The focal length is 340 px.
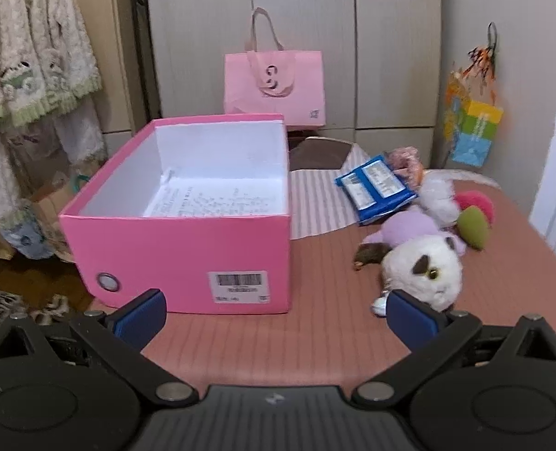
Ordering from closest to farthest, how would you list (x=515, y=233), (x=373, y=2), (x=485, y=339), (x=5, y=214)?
1. (x=485, y=339)
2. (x=515, y=233)
3. (x=5, y=214)
4. (x=373, y=2)

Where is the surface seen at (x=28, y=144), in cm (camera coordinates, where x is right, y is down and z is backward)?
(-109.4, -34.6, -118.3)

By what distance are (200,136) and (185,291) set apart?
0.287m

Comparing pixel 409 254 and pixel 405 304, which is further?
pixel 409 254

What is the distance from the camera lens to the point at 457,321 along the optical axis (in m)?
0.087

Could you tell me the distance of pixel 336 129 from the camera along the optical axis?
4.034 ft

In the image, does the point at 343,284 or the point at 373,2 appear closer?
the point at 343,284

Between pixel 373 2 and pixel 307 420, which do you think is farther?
pixel 373 2

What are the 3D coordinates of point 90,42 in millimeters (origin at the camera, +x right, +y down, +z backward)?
(-685, -662, -988)

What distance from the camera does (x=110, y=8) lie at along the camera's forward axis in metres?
0.980

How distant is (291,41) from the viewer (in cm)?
103.7

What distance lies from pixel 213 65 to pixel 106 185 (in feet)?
2.861

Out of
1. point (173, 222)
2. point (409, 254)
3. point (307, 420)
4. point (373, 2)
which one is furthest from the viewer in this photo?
point (373, 2)

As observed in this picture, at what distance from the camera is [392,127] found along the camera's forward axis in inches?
48.78

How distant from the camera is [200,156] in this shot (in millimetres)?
521

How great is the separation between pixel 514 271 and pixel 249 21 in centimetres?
104.7

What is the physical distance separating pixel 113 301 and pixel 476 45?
118.1 cm

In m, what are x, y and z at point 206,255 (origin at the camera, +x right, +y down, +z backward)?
(-0.057, 0.025, -0.272)

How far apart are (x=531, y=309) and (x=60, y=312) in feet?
4.574

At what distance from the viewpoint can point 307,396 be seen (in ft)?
0.198

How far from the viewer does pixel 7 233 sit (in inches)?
41.18

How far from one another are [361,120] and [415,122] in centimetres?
23.3

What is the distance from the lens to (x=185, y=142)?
50.9 centimetres
